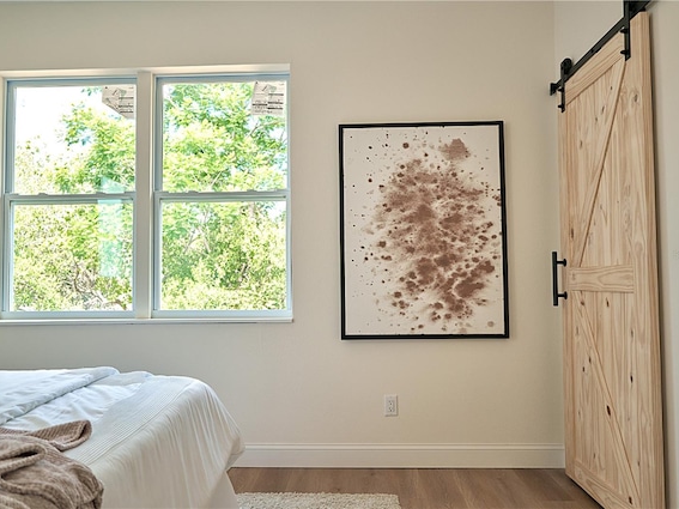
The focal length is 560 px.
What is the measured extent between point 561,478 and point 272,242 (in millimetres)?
2079

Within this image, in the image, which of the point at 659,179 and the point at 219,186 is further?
the point at 219,186

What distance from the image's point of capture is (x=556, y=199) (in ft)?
10.6

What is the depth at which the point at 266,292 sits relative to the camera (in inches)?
133

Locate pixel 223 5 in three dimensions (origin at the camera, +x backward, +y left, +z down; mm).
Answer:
(-3347, 699, -1499)

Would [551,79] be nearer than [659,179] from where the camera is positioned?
No

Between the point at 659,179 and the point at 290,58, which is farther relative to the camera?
the point at 290,58

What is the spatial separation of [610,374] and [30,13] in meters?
3.81

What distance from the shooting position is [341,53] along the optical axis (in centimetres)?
332

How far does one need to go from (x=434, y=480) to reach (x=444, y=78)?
7.43ft

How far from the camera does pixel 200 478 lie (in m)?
1.83

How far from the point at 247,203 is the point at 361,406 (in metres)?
1.39

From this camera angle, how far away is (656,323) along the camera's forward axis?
7.12 ft

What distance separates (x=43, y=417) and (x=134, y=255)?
1.88 metres

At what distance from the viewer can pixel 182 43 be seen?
11.0ft

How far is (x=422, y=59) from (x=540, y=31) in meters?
0.71

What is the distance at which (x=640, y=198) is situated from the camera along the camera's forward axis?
2259mm

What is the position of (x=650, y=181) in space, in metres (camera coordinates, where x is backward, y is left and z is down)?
(-2.21, -1.23, -0.29)

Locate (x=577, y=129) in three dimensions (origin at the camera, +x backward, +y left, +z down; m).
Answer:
(-2.89, -1.23, -0.64)

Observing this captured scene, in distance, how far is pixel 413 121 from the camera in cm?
329

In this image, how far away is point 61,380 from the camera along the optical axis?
1.92 meters
